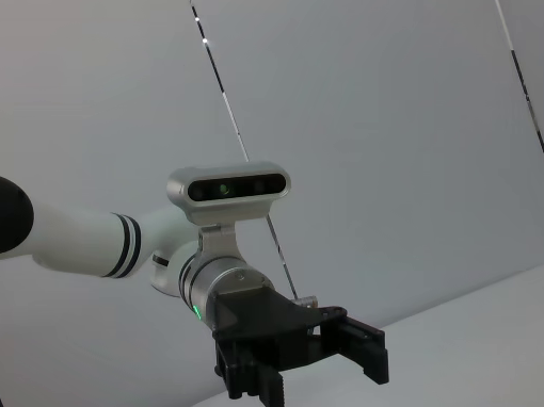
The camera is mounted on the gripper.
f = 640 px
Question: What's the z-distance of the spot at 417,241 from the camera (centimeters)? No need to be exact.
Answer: The z-distance from the camera to the spot at 417,241 is 90 cm.

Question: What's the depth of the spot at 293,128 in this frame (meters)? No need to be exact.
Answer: In this image, the depth of the spot at 293,128 is roughly 0.88 m.

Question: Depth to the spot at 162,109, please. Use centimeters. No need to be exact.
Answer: In this image, the depth of the spot at 162,109 is roughly 86 cm.

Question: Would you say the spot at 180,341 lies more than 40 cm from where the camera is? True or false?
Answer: True

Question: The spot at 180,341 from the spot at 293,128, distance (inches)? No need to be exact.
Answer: The spot at 180,341 and the spot at 293,128 are 13 in apart.

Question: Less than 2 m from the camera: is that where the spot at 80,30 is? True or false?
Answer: True

